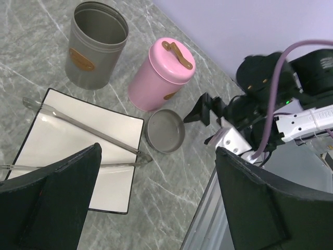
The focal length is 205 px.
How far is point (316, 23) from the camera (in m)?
0.593
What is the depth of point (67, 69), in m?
0.452
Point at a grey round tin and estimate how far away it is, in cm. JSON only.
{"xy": [97, 44], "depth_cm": 35.7}
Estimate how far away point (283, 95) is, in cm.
31.9
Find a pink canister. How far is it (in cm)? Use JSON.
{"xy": [161, 73], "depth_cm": 41.0}
